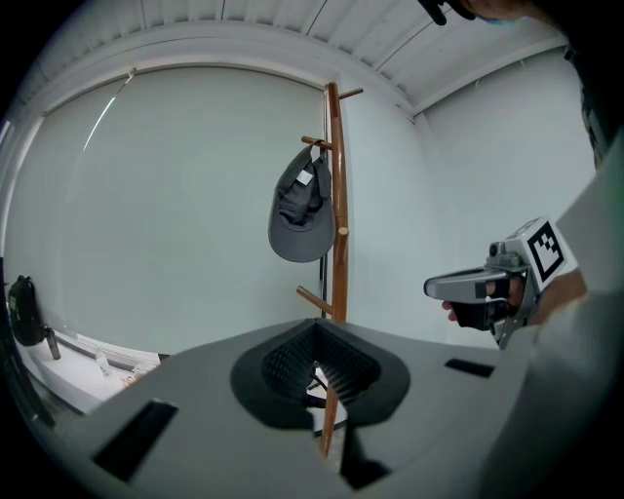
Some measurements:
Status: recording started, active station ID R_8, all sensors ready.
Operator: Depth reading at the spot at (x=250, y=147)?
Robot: Around 68.2 cm
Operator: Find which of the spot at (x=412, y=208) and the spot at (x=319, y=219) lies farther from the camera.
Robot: The spot at (x=412, y=208)
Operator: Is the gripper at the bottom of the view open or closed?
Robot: Partly open
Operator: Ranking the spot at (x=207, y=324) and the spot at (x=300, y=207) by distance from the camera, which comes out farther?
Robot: The spot at (x=207, y=324)
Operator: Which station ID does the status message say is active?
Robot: The active station ID is R_8.
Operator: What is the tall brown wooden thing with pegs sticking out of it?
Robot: A coat stand
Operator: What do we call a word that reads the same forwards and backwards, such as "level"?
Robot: A word that reads the same in both directions is called a palindrome.
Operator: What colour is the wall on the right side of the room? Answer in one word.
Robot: White
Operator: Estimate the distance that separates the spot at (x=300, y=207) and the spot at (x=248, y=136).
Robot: Around 73.0 cm
